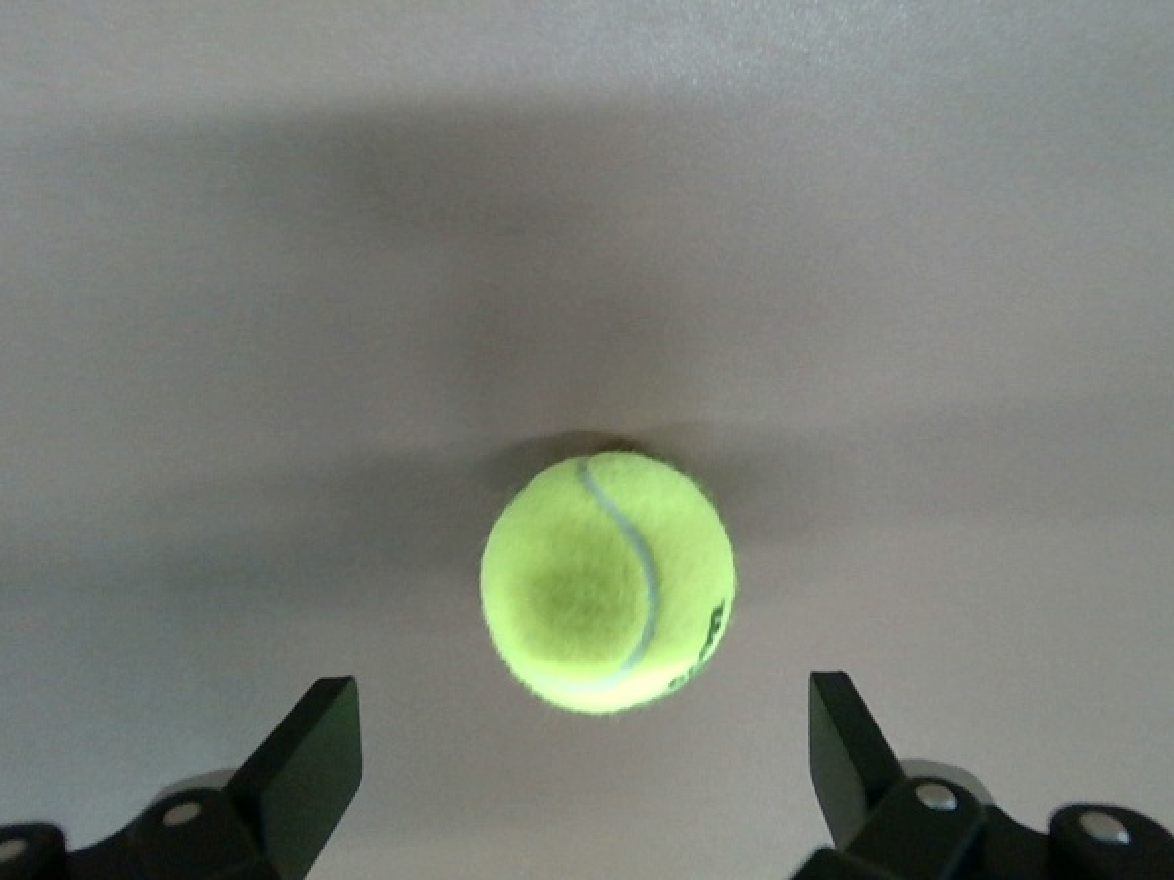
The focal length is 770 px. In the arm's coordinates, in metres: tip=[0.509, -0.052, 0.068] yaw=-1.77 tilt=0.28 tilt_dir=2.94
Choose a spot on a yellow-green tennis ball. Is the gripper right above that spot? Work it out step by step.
Yellow-green tennis ball: at (605, 560)
Where the gripper would land: (587, 637)
Offset right in the image ≈ 0.005 m
Offset up in the image ≈ 0.016 m
Image right, in the arm's axes = (cos(yaw), sin(yaw)) = (cos(-1.77), sin(-1.77)) = (-0.198, -0.980)
Image up, in the arm's axes = (-sin(yaw), cos(yaw)) = (0.980, -0.198)
Move = offset right · image right + offset up · image up = 0.005 · (-0.198, -0.980) + 0.016 · (0.980, -0.198) = (0.015, -0.008) m
Target = tip + move = (0.509, -0.052) + (0.015, -0.008) = (0.524, -0.060) m
Distance to move = √(0.015² + (-0.008)²) = 0.017 m
Lined up (within 0.02 m)? 0.017 < 0.02, so yes
